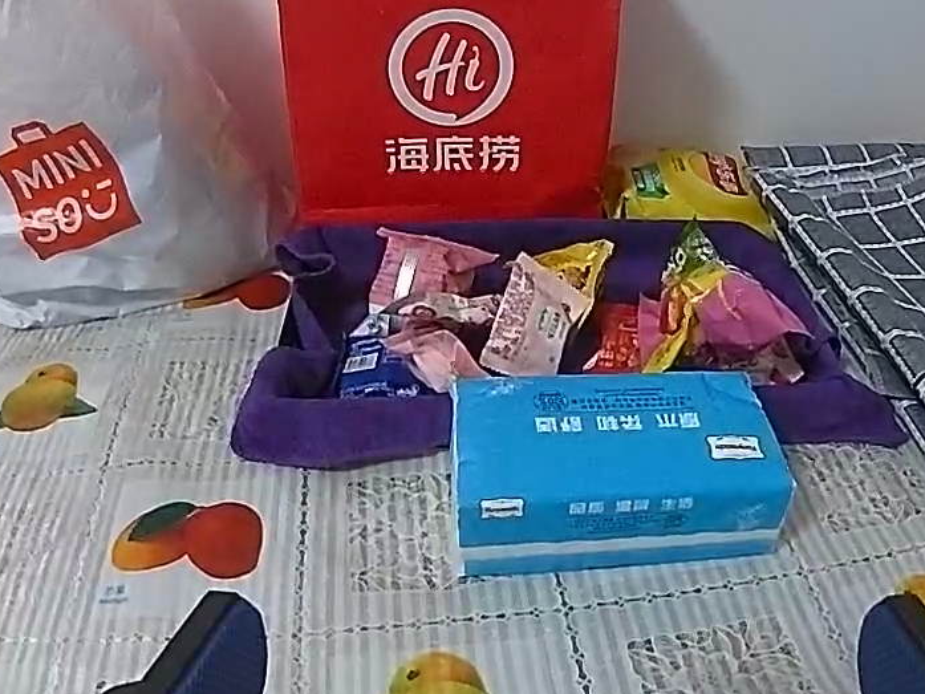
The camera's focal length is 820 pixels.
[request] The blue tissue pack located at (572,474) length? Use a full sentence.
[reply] Judging from the image, the blue tissue pack located at (572,474) is about 15.3cm long.
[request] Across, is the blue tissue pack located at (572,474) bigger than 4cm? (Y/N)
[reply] Y.
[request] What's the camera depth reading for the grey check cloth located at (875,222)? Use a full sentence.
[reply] The camera's distance to the grey check cloth located at (875,222) comes out to 63.0cm.
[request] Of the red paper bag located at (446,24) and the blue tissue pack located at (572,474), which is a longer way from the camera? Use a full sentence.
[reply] Of the pair the red paper bag located at (446,24) and the blue tissue pack located at (572,474), the one farther out is the red paper bag.
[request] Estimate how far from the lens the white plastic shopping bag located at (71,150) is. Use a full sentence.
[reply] The white plastic shopping bag located at (71,150) sits 44.7cm from the camera.
